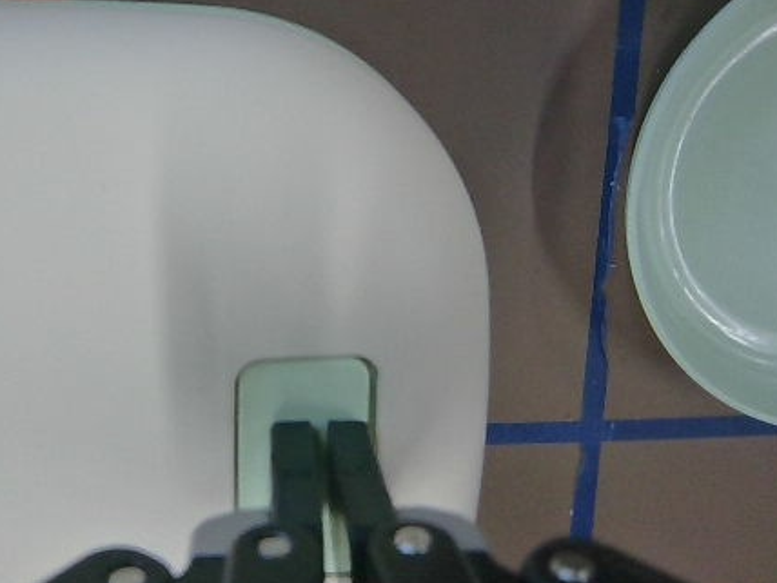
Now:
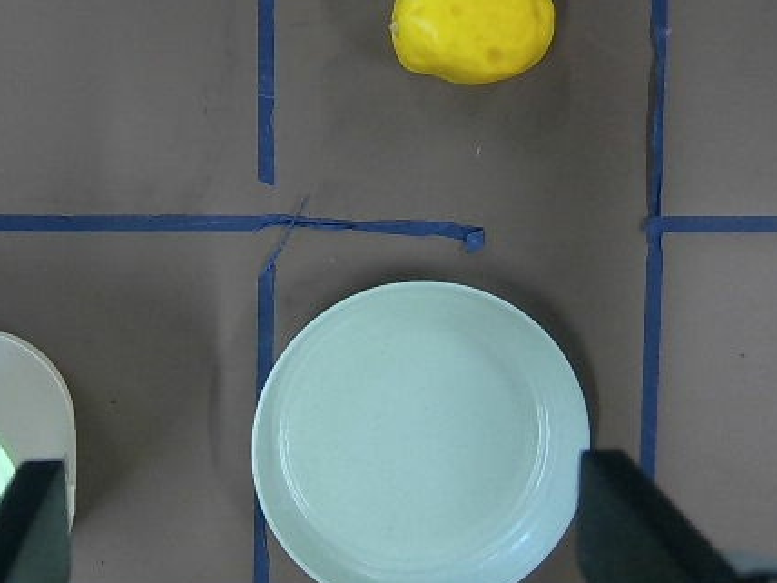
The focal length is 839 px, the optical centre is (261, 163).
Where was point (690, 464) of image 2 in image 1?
out of view
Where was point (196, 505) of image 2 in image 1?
[509, 291]
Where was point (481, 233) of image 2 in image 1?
out of view
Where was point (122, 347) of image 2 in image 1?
[407, 53]
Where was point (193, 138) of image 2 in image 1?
out of view
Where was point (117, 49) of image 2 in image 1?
out of view
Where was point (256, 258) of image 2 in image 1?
out of view
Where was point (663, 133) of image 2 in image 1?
out of view
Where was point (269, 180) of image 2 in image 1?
out of view
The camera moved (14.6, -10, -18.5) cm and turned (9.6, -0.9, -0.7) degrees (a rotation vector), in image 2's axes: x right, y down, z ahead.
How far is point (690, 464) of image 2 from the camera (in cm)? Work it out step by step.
Match in image 1: out of view, so can't triangulate
Depth ~ 51.9 cm
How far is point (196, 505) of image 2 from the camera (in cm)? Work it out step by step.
Match in image 1: (509, 291)
Lens distortion: small
Corrected for the turn = (509, 291) rotated by (-9.6, 0.9, 0.7) degrees = (532, 444)
Disparity in x = 532 - 196 = 336 px
Pixels from centre = 532 - 261 = 271 px
Depth = (focal length * move right - pixels from centre * move ahead) / disparity = (839 * 14.6 - 271 * (-18.5)) / 336 = (12249.4 - (-5013.5)) / 336 = 17262.9 / 336 = 51.4 cm
